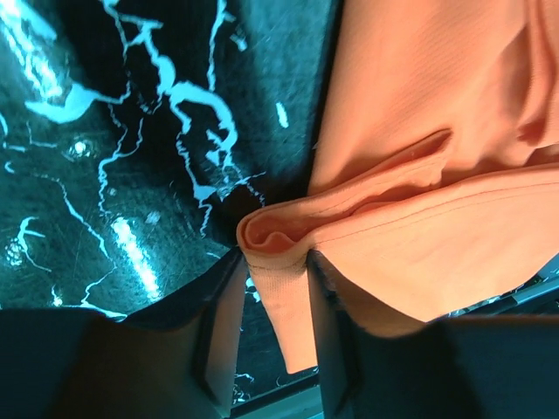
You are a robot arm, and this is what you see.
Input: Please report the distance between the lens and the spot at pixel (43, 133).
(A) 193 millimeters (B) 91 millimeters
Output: (B) 91 millimeters
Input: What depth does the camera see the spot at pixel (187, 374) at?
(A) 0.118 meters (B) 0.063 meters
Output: (B) 0.063 meters
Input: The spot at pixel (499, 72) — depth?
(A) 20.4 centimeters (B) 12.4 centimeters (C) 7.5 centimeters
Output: (B) 12.4 centimeters
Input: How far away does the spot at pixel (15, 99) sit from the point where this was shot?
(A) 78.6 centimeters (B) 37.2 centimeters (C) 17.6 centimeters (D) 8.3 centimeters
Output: (D) 8.3 centimeters
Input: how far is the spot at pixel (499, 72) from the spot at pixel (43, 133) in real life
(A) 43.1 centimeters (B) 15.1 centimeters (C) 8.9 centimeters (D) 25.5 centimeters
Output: (B) 15.1 centimeters
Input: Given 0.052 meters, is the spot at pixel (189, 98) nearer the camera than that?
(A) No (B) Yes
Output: (A) No
